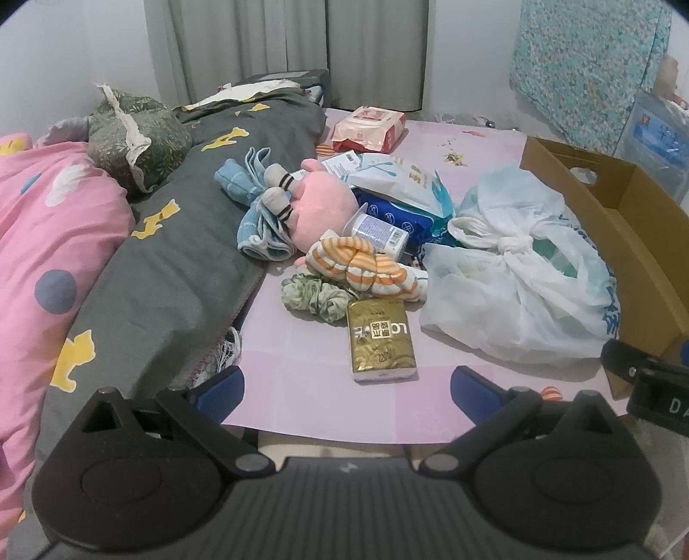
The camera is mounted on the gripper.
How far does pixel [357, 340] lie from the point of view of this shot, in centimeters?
27.9 centimeters.
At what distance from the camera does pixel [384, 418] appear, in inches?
9.9 inches.
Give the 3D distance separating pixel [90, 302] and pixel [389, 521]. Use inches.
13.6 inches.
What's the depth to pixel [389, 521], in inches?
1.7 inches.
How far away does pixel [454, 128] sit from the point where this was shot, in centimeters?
71.5 centimeters.
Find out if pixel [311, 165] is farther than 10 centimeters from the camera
Yep.
